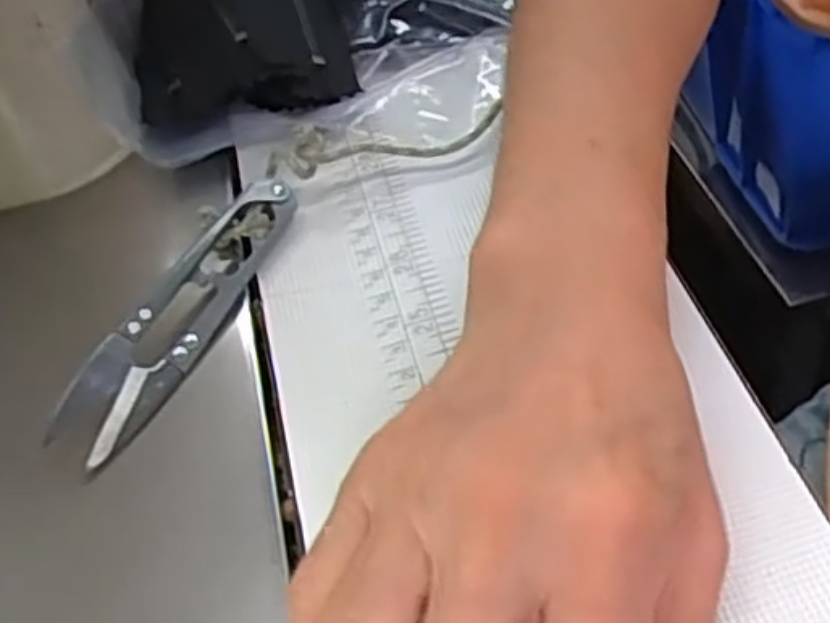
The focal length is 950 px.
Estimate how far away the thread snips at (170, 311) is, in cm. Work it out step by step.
Edges: (291, 189), (72, 444)
Physical size ≈ 9.8 cm
Apparent size = sqrt((291 - 72)^2 + (444 - 189)^2) = 336 px
Distance = focal length * physical size / apparent size = 950 * 9.8 / 336 = 27.7 cm
